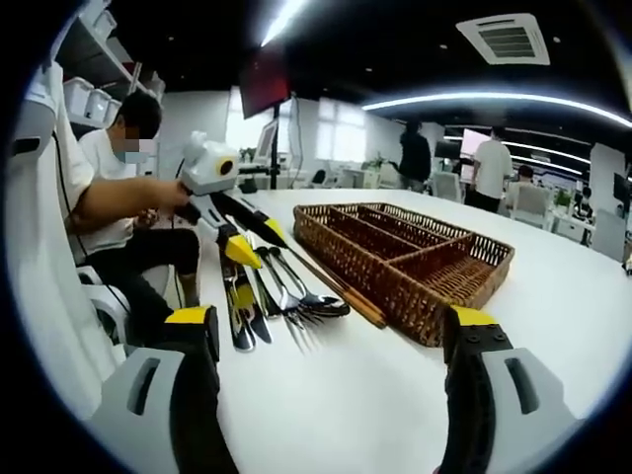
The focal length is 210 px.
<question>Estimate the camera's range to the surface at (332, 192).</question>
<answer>The estimated depth of the surface at (332, 192) from the camera is 1006 millimetres.</answer>
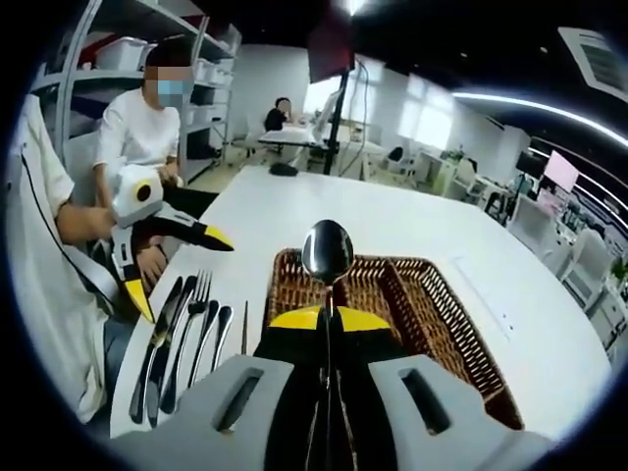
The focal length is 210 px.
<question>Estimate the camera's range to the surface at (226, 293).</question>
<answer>The estimated depth of the surface at (226, 293) from the camera is 247 millimetres.</answer>
